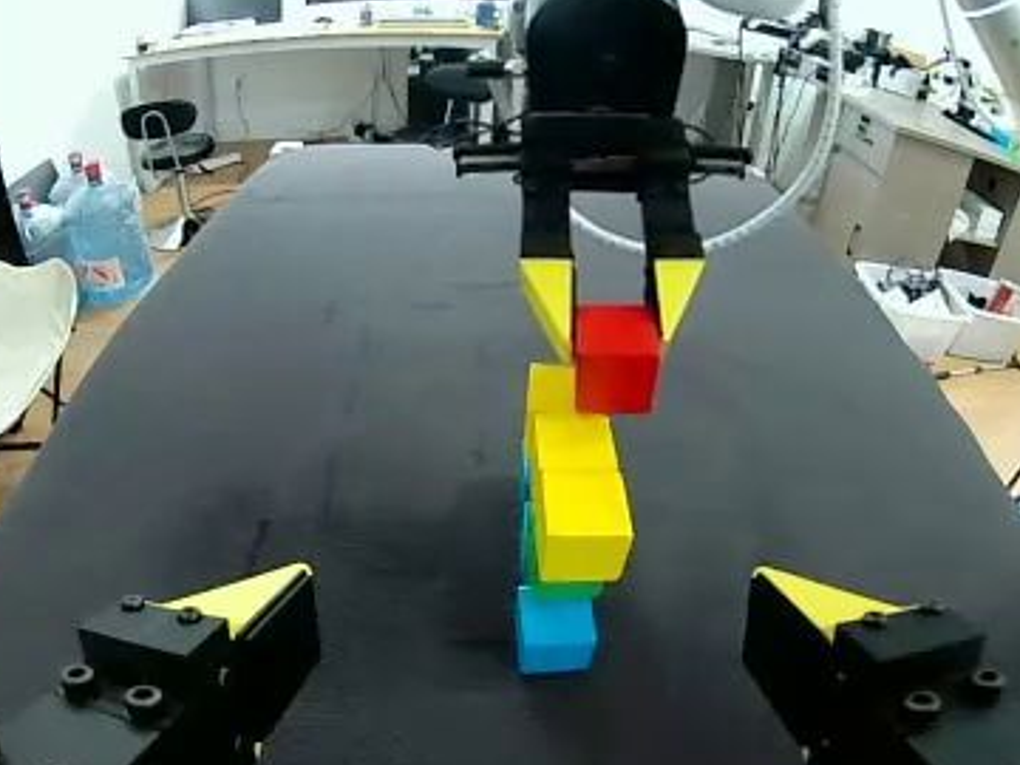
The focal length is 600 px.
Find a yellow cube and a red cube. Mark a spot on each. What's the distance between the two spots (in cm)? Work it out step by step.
Yellow cube: at (579, 508), depth ≈ 20.6 cm
Red cube: at (619, 332), depth ≈ 22.0 cm
Gap in the image plane ≈ 6.4 cm
Depth gap = 22.0 - 20.6 = 1.4 cm
Total distance = √(gap in the image plane² + depth gap²) = √(6.4² + 1.4²) = 6.6 cm
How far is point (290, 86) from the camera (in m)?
2.936
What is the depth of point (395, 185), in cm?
65.5
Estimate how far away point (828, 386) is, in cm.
41.9
